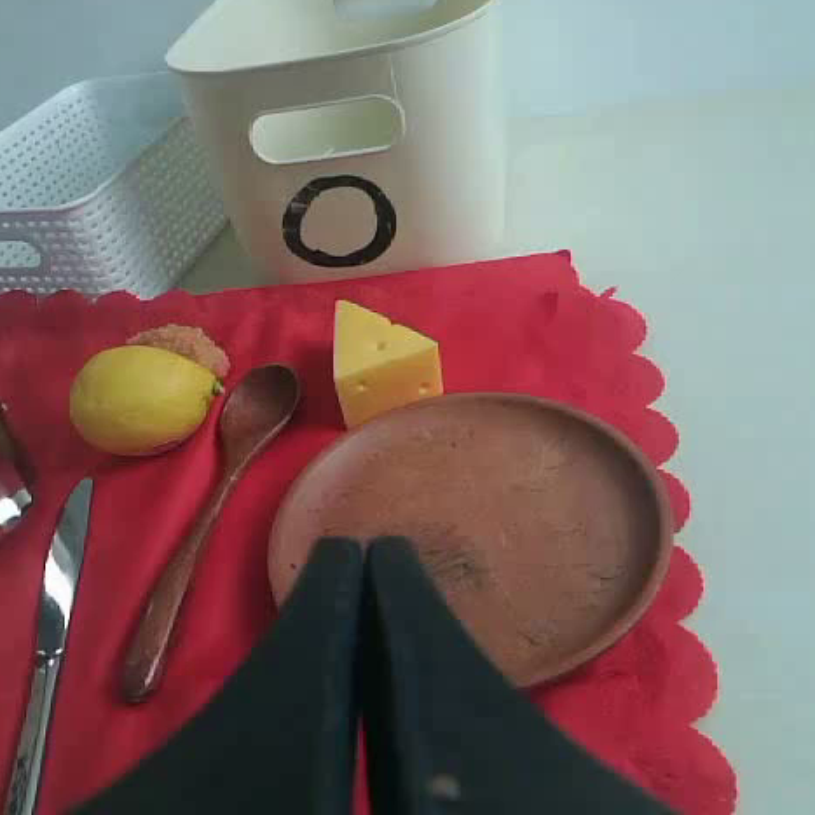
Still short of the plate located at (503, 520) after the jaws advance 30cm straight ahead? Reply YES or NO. NO.
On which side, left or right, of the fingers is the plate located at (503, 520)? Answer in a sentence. For alignment with the plate located at (503, 520), the direction of travel is right.
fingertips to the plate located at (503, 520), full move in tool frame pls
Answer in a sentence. The fingertips will meet the plate located at (503, 520) after a gripper-frame move of 5.8cm right, 10.2cm down and 18.7cm forward.
